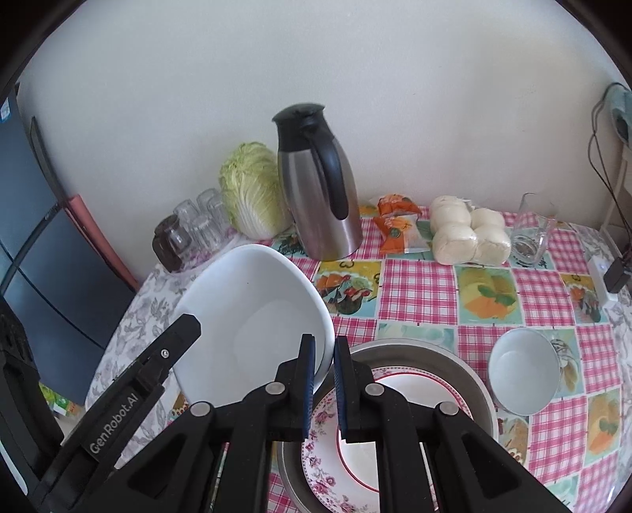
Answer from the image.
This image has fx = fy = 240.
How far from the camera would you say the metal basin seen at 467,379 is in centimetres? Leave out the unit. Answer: 21.7
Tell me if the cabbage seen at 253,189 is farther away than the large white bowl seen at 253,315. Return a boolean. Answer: True
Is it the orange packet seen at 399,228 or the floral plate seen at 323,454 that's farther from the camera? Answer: orange packet
